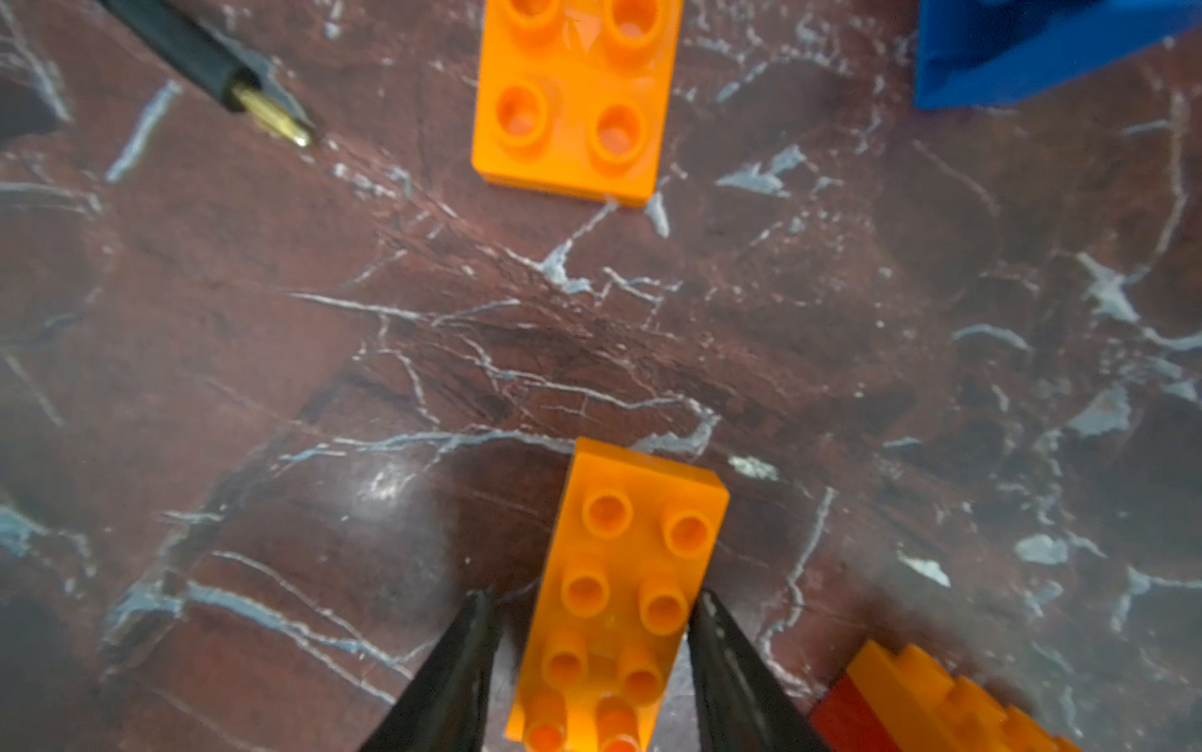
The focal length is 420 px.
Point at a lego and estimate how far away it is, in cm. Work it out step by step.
Pixel: (640, 507)
Edges: (540, 590), (684, 628)
Span in pixels = sqrt((684 - 540)**2 + (628 - 590)**2) = 149 px
Physical span ~ 3.0 cm
Distance from the camera = focal length * physical span / span in pixels = 420 * 3.0 / 149 = 8.5 cm
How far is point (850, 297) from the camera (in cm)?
8.8
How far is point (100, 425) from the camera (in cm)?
8.8
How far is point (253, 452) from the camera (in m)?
0.090
